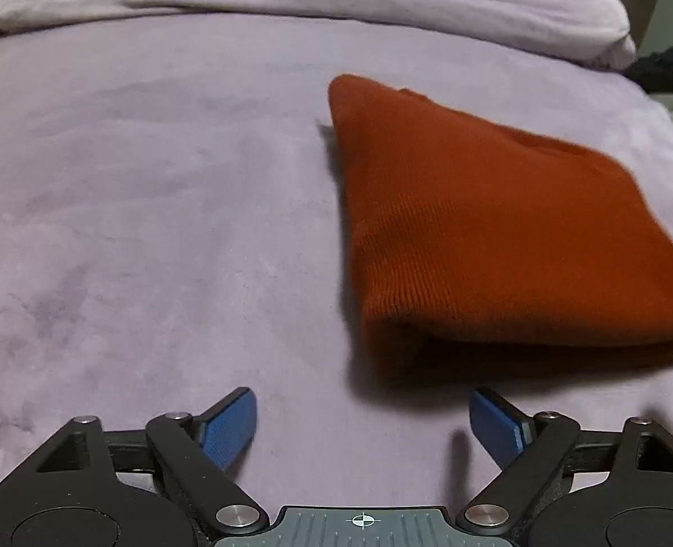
Operator: Which is nearer to the camera, would you say: the surface at <415, 130> or the surface at <465, 14>?
Robot: surface at <415, 130>
Operator: Which is nearer to the camera, would you say: the surface at <61, 169> or the surface at <573, 191>?
Robot: surface at <573, 191>
Operator: Which is nearer to the camera, would you say: the surface at <422, 490> or the surface at <214, 151>?
Robot: surface at <422, 490>
Operator: The surface at <463, 55> — depth, in mm?
Robot: 583
Operator: Estimate the true distance between the surface at <422, 490> and the surface at <573, 191>. I need it in mm.
Robot: 187
Operator: How far is the surface at <463, 55> located from the surface at <61, 169>, in mm?
Robot: 578
